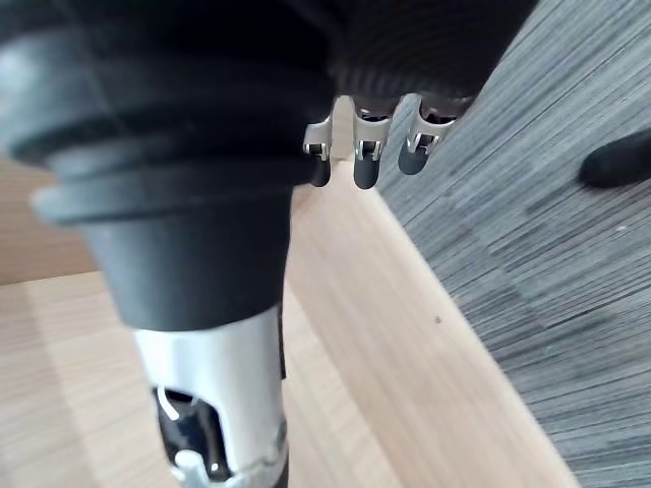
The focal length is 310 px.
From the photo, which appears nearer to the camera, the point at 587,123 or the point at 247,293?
the point at 247,293

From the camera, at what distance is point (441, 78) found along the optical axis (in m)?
0.08

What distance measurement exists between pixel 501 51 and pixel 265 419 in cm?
10.4

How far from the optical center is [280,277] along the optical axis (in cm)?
7.3

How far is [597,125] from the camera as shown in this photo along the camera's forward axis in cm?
48.6

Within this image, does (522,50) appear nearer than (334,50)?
No

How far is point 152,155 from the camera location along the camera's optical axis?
2.01 inches

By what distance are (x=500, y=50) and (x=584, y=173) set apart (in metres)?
0.60

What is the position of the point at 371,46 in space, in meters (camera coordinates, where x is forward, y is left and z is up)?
(0.063, -0.012, 0.043)

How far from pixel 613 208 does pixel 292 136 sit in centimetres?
65.1

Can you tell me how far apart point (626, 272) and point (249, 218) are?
67.3cm

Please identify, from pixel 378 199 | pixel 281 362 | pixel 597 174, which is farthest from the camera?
pixel 378 199

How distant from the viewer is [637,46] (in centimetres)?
43.6

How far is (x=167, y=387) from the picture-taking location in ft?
0.23

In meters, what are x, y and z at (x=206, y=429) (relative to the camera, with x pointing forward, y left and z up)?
(0.070, 0.025, -0.039)

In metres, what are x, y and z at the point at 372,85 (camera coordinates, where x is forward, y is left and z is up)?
(0.075, -0.014, 0.041)

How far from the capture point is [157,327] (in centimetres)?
6.4

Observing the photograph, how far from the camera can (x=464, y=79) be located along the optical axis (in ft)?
0.26

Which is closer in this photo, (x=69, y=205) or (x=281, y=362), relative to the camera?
(x=69, y=205)

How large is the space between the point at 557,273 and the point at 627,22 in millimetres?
403

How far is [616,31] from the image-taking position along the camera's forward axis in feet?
1.47

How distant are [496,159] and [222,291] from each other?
66.9 centimetres

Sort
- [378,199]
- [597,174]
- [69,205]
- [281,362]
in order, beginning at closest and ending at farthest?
[69,205], [281,362], [597,174], [378,199]
